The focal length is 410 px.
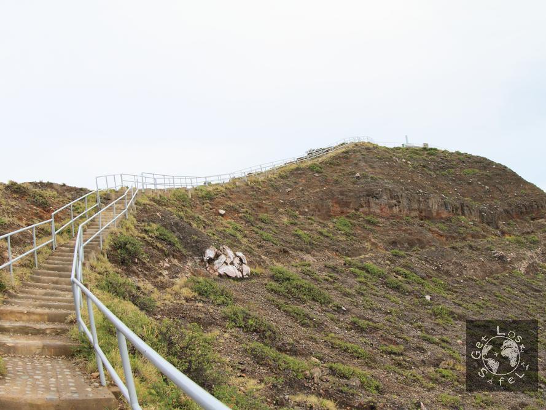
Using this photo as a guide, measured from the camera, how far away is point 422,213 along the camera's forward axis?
36954 mm

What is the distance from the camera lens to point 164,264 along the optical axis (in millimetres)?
15067

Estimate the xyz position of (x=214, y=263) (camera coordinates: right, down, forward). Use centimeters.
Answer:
(-245, 245, 1731)

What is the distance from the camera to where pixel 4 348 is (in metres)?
5.55

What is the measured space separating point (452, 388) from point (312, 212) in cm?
2120

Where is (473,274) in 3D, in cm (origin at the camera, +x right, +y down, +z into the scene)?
(1341, 464, 2772)

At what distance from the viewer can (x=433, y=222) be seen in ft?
119

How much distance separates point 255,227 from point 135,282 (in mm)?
13713

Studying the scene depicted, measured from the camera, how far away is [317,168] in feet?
136

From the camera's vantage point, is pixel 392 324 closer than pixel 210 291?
No

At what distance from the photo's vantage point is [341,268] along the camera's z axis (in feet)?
76.6

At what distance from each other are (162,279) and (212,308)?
2.19 m

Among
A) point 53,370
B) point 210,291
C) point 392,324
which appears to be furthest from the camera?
point 392,324

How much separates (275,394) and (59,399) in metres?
5.94

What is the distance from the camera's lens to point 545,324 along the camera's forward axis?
21682 millimetres

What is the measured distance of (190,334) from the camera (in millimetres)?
9375

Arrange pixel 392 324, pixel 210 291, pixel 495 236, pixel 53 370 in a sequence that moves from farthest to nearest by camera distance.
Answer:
pixel 495 236 > pixel 392 324 > pixel 210 291 > pixel 53 370

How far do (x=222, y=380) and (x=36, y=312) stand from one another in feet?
11.8

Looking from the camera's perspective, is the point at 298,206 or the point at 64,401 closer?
the point at 64,401

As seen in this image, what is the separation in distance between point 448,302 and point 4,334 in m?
20.9

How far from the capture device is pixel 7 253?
10624 millimetres

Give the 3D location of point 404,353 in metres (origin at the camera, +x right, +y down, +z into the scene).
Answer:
(4.63, 5.21, 14.59)

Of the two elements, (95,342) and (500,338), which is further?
(500,338)
